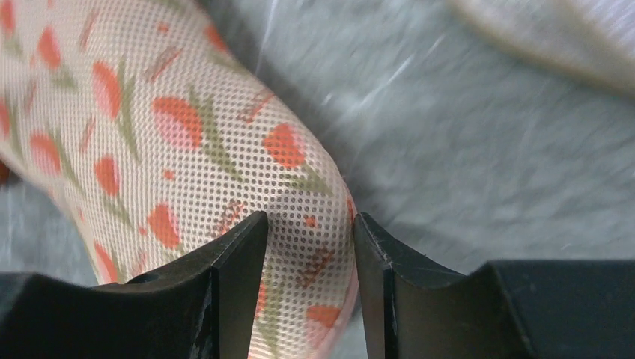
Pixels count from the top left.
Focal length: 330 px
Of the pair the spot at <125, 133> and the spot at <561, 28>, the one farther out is the spot at <125, 133>.
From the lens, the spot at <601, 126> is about 123 mm away.
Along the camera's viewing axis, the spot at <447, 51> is 144 mm out.
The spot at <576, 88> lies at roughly 125 mm from the camera.
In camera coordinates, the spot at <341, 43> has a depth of 166 mm.
